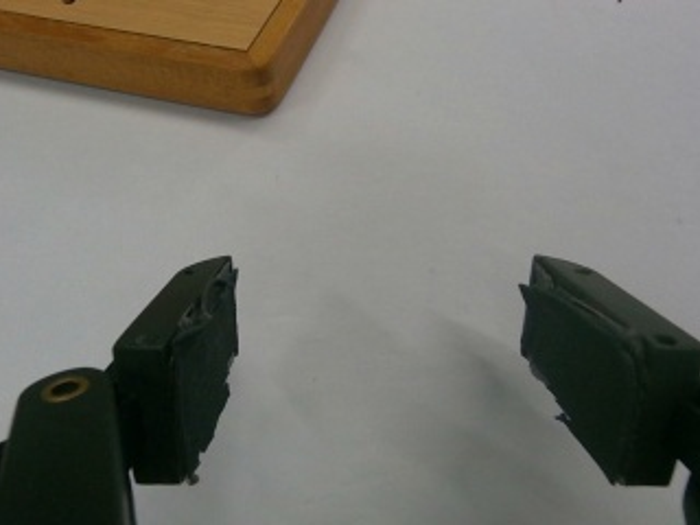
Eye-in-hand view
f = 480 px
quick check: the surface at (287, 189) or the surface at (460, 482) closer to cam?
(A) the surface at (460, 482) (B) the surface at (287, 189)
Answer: (A)
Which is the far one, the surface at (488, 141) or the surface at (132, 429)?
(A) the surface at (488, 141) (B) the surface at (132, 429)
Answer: (A)
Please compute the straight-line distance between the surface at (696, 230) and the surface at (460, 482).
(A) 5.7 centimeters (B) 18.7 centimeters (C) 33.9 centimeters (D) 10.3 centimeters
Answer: (D)
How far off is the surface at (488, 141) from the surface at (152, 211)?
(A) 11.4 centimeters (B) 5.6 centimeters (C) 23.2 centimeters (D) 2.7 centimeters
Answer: (A)
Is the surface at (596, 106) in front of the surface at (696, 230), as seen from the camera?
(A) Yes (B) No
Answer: (B)
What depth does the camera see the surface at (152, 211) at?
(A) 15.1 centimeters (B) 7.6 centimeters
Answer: (A)
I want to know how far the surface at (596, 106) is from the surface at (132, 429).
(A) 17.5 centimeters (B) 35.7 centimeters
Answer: (A)
